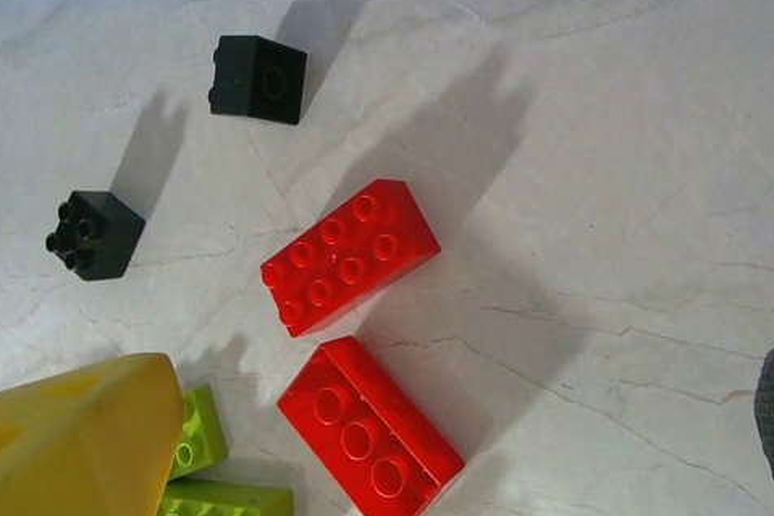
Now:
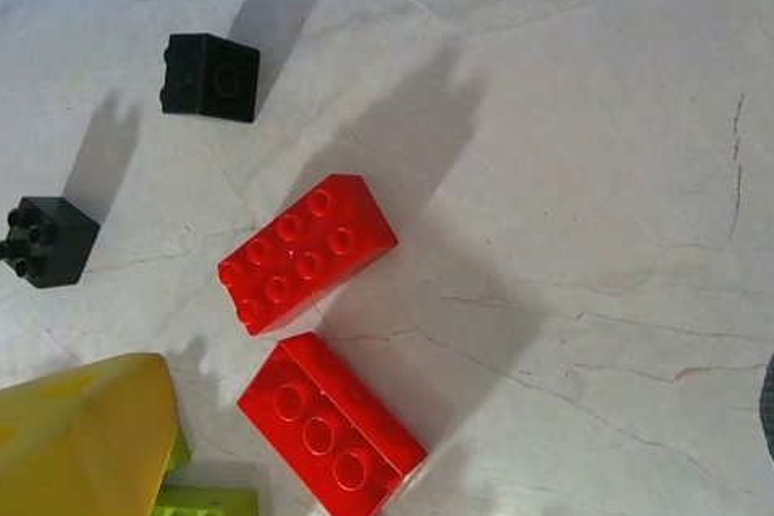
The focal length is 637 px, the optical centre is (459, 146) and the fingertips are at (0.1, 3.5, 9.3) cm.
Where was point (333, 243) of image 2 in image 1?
[376, 248]
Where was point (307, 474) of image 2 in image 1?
[344, 478]
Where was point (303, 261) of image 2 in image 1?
[346, 265]
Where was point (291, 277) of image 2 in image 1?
[334, 281]
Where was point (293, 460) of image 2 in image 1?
[330, 463]
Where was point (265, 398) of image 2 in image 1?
[305, 400]
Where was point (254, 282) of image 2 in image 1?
[297, 284]
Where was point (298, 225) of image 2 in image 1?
[341, 229]
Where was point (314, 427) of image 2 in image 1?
[352, 432]
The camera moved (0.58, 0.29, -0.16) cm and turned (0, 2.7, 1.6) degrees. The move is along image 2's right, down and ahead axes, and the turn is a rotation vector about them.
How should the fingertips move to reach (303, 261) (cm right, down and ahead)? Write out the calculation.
In image 1: (346, 265)
Lens distortion: small
With the camera's turn undone = (346, 265) rotated by (0, -2.7, -1.6) degrees = (318, 270)
Parallax in x = 318 − 303 = 15 px
Pixels from centre = 318 − 459 = -141 px
Depth = (focal length × move right − pixels from centre × move ahead) / parallax = (637 × 0.58 − (-141) × (-0.16)) / 15 = (369.46 − 22.56) / 15 = 346.9 / 15 = 23.1 cm
Right of the camera = (x − centre x) × depth / focal length = (303 − 459) × 23.1 / 637 = -5.7 cm
Down from the camera = (y − centre y) × depth / focal length = (261 − 146) × 23.1 / 637 = 4.2 cm
Offset = (right, down, depth) − fingertips = (-5.7, 4.2, 23.1) − (0.1, 3.5, 9.3) = (-5.8, 0.7, 13.8) cm
If I closed now, would that point be between the fingertips? no
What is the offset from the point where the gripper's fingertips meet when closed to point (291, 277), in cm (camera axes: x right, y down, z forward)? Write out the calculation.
In image 1: (334, 281)
Lens distortion: small
With the camera's turn undone = (334, 281) rotated by (0, -2.7, -1.6) degrees = (306, 286)
Parallax in x = 306 − 291 = 15 px
Pixels from centre = 306 − 459 = -153 px
Depth = (focal length × move right − pixels from centre × move ahead) / parallax = (637 × 0.58 − (-153) × (-0.16)) / 15 = (369.46 − 24.48) / 15 = 344.98 / 15 = 23.0 cm
Right of the camera = (x − centre x) × depth / focal length = (291 − 459) × 23.0 / 637 = -6.1 cm
Down from the camera = (y − centre y) × depth / focal length = (277 − 146) × 23.0 / 637 = 4.7 cm
Offset = (right, down, depth) − fingertips = (-6.1, 4.7, 23.0) − (0.1, 3.5, 9.3) = (-6.2, 1.2, 13.7) cm
If I closed now, would that point be between the fingertips? no
